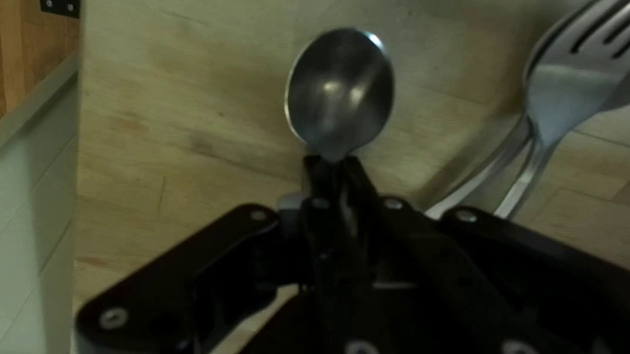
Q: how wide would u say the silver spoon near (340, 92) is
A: 3.9cm.
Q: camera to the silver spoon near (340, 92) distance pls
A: 14.9cm.
